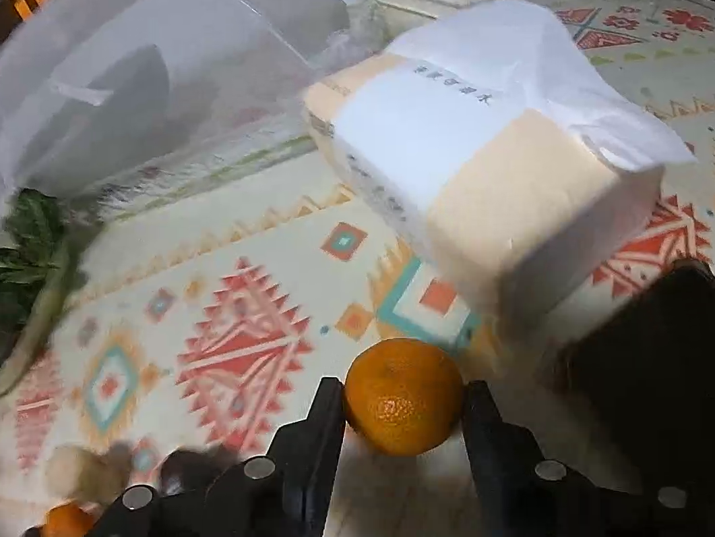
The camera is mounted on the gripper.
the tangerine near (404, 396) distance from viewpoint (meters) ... 0.107
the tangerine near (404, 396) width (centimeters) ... 3.3
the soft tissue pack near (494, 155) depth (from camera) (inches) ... 4.6
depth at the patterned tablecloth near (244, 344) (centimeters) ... 17.7
